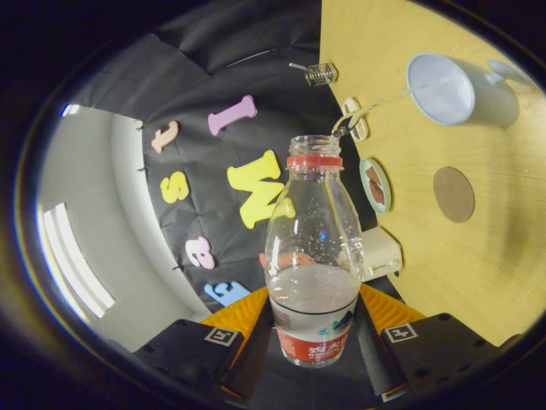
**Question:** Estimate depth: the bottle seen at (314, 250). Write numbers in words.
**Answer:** Four inches

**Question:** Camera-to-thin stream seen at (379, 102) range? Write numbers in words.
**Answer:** Twelve inches

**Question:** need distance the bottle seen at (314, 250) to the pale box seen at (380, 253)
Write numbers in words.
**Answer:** Nineteen inches

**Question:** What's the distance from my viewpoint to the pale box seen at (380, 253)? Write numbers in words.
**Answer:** Eighteen inches

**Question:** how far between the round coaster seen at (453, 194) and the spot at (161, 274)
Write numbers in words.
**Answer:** Eighty-one inches

